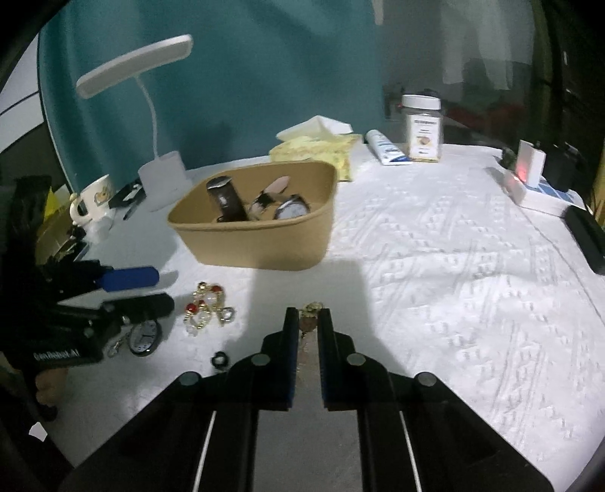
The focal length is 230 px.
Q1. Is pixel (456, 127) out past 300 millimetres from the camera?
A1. yes

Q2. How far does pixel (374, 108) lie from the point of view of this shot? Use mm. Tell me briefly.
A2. The camera sees pixel (374, 108) at a depth of 354 millimetres.

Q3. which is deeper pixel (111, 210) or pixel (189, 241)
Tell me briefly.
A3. Of pixel (111, 210) and pixel (189, 241), the one farther from the camera is pixel (111, 210).

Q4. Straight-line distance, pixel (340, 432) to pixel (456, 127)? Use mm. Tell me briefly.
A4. A string stretched from pixel (340, 432) to pixel (456, 127) would measure 643 millimetres.

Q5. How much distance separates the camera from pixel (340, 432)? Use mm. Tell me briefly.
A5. Pixel (340, 432) appears at a camera distance of 100 millimetres.

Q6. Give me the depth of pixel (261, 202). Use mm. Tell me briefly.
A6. Pixel (261, 202) appears at a camera distance of 256 millimetres.

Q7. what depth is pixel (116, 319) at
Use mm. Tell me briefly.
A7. Looking through the camera, pixel (116, 319) is about 101 millimetres away.

